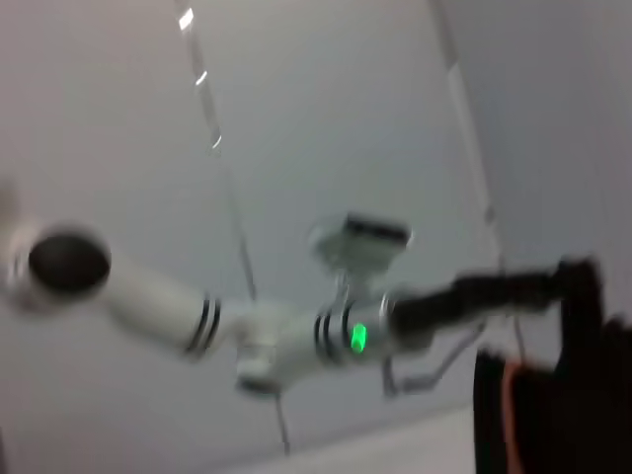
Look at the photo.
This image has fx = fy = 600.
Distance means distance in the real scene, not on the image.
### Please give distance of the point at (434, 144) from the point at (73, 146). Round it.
Roughly 57 cm

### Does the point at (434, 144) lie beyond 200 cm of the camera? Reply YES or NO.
NO

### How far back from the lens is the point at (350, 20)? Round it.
Roughly 99 cm

